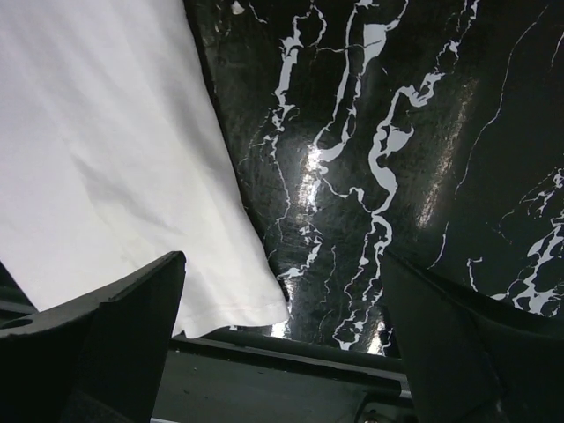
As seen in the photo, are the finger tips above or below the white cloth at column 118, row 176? The finger tips appear below the white cloth at column 118, row 176 in the photo.
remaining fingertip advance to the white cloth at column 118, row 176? Still 10 cm.
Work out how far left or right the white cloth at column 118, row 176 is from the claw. Close to 12 cm to the left.
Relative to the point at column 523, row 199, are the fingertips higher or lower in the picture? In the picture, the fingertips appear lower than the point at column 523, row 199.
